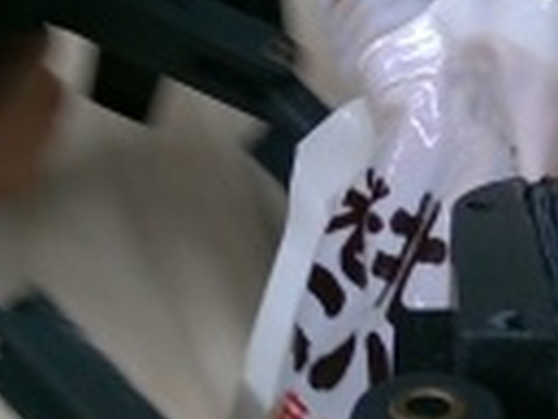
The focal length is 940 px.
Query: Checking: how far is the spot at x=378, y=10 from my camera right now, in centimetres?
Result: 15.8 cm
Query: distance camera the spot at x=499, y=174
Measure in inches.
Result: 5.0 in
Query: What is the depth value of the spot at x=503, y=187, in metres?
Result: 0.110 m
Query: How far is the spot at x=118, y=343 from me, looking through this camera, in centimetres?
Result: 25.4 cm
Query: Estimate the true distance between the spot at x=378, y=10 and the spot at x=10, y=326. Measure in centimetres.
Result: 7.9 cm
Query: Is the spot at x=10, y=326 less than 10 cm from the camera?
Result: No
